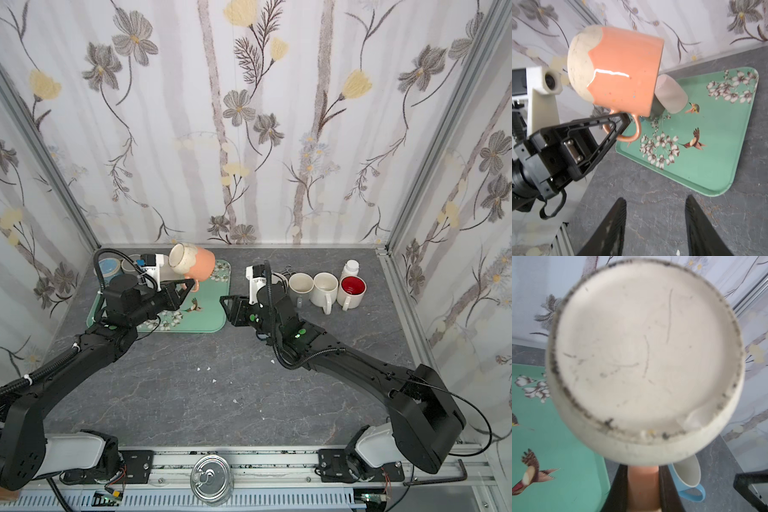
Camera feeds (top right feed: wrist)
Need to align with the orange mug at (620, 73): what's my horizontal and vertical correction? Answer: 3.2 centimetres left and 6.4 centimetres up
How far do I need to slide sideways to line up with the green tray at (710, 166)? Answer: 12.6 centimetres right
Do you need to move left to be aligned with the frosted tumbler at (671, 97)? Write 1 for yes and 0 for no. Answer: 0
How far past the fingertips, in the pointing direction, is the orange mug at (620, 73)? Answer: 8.8 centimetres
